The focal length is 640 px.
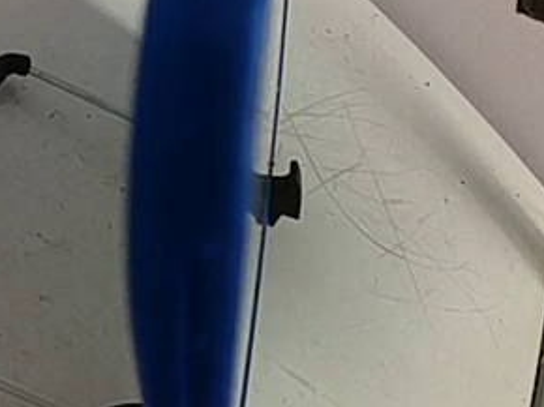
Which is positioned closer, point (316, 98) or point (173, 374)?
point (173, 374)

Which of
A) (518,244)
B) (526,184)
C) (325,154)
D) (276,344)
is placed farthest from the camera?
(526,184)

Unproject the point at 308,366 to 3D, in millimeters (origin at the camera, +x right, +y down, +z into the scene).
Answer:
(19, 80, 308)

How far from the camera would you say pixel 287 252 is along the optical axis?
349 mm

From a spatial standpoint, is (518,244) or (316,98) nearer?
(316,98)

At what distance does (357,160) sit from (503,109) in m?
0.336

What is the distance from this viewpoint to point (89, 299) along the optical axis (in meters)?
0.250

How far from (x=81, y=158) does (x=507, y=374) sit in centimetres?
31.6

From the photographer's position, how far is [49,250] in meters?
0.252

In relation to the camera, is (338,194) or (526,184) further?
(526,184)

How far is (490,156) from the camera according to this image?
63.8 cm

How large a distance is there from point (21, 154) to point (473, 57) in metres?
0.566

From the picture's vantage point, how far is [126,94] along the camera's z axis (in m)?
0.340

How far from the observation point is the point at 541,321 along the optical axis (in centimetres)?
49.6

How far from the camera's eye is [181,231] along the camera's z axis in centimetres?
5.7

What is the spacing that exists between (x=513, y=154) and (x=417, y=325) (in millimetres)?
375

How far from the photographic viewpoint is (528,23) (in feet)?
2.159

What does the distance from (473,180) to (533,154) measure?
0.195 meters

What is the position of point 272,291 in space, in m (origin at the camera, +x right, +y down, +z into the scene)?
(0.001, 0.045, 0.324)

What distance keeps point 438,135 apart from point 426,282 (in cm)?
20.0

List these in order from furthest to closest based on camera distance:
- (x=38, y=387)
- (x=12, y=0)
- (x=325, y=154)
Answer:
(x=325, y=154), (x=12, y=0), (x=38, y=387)

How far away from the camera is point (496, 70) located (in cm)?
69.2

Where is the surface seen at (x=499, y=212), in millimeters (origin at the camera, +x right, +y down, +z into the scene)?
(210, 9, 565)
